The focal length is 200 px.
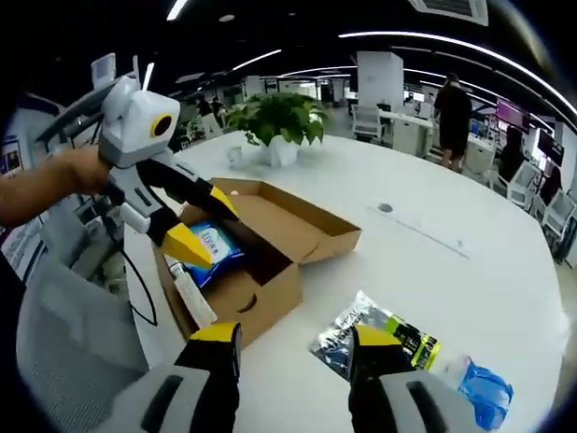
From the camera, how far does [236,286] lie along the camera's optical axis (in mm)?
312

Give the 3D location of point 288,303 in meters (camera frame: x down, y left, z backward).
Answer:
(0.120, 0.000, -0.254)

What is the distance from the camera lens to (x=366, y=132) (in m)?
2.885

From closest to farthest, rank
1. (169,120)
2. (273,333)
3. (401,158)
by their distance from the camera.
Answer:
(169,120)
(273,333)
(401,158)

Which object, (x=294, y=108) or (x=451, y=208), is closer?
(x=451, y=208)

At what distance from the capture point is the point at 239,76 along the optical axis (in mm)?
5163

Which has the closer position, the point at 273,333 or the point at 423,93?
the point at 273,333

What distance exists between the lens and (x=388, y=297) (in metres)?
0.263

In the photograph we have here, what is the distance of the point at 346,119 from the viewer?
4498 mm

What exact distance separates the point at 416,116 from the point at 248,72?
17.132ft

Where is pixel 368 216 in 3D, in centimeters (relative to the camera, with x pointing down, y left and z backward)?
(-0.3, -18.9, -44.4)

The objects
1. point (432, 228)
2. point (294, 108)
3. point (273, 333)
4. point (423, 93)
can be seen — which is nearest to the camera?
point (273, 333)

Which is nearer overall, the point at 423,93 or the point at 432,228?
the point at 432,228

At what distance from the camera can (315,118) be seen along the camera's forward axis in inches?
25.57

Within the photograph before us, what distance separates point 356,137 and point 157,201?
11.729 ft

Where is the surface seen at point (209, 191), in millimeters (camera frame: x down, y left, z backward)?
(-30, 91, -216)

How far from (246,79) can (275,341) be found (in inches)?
277.41

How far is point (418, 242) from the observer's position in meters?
0.352

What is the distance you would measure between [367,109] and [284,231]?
3271mm

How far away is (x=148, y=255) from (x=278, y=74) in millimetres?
6847

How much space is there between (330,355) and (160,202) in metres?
0.261

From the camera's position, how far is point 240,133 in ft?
5.281

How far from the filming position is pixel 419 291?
259 mm
